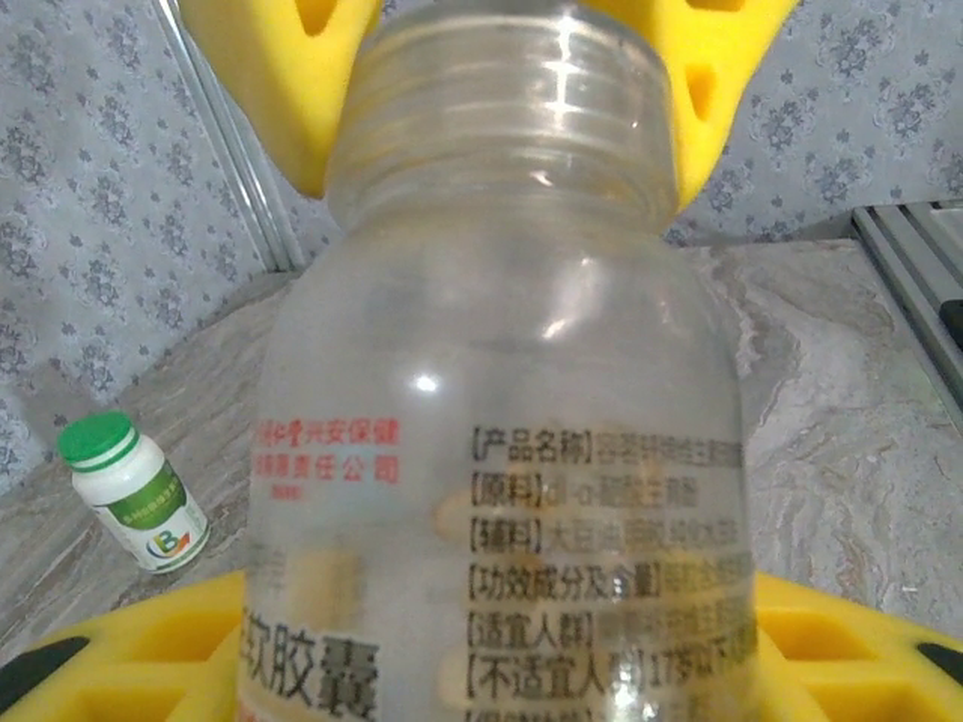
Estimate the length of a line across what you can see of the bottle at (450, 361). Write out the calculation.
Physical size ≈ 4.7 cm
Edges: (265, 361), (732, 361)
Size in the image = 732 − 265 = 467 px
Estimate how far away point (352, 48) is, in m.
0.063
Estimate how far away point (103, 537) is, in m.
0.431
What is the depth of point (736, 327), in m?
0.502
